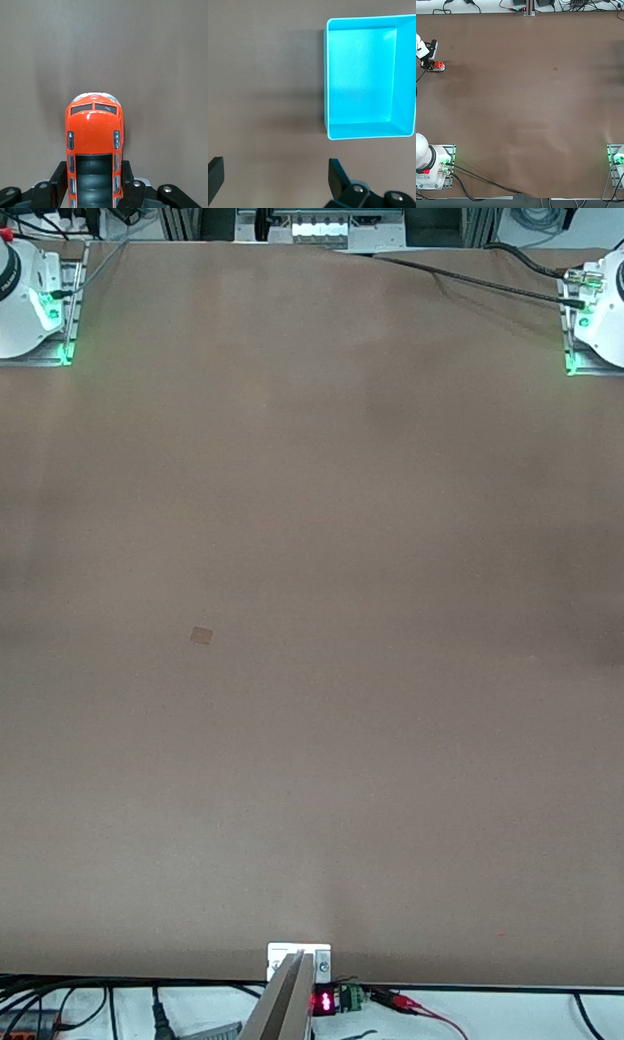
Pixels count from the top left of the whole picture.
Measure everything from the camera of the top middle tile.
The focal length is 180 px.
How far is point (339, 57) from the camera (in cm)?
55.3
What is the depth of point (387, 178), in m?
0.63
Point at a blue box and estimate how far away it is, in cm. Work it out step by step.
Pixel: (407, 78)
Opposite edges: (373, 17), (375, 137)
Span in pixels = sqrt((375 - 373)**2 + (137 - 17)**2) = 120 px
Actual span ~ 32.1 cm
Distance = focal length * actual span / span in pixels = 180 * 32.1 / 120 = 48.1 cm
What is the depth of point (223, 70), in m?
0.56
